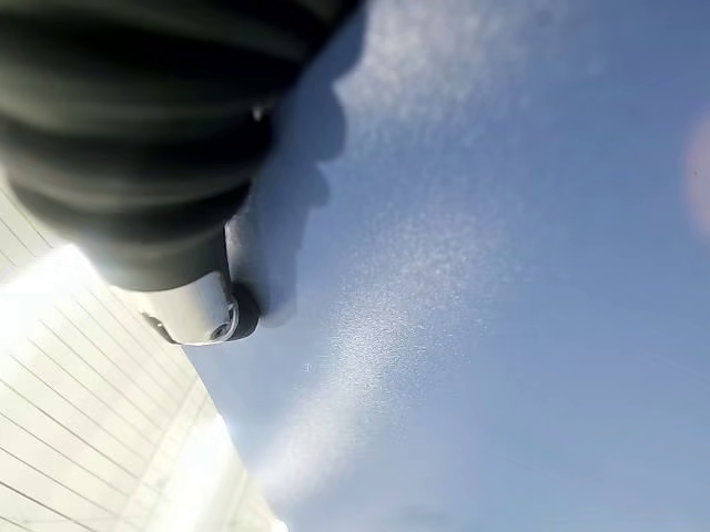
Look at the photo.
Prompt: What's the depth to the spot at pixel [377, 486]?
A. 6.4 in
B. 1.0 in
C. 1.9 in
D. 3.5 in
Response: A

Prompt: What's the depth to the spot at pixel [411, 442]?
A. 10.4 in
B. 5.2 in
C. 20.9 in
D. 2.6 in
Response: B

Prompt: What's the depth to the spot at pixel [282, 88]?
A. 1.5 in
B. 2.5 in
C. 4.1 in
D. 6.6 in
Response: B

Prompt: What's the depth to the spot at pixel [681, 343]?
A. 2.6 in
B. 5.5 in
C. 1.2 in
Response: A

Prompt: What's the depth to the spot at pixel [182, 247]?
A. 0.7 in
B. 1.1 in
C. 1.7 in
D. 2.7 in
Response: D

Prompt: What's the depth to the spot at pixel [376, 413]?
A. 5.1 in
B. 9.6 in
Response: A

